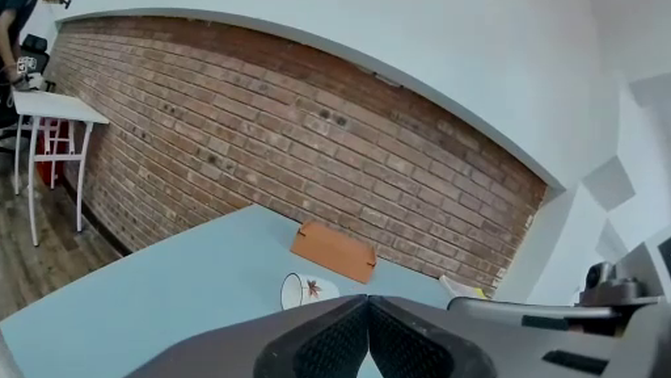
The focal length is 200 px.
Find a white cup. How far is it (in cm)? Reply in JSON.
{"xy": [302, 288], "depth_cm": 31.1}
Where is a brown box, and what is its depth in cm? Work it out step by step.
Position in the image: (320, 244)
Endpoints: (298, 234), (373, 268)
Size in pixels = √((373 - 298)² + (268 - 234)²) = 82 px
Real size ≈ 23.0 cm
Depth = focal length × real size / size in pixels = 200 × 23.0 / 82 = 56.1 cm
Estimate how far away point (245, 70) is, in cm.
67.0
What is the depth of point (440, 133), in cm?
75.4
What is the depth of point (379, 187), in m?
0.770
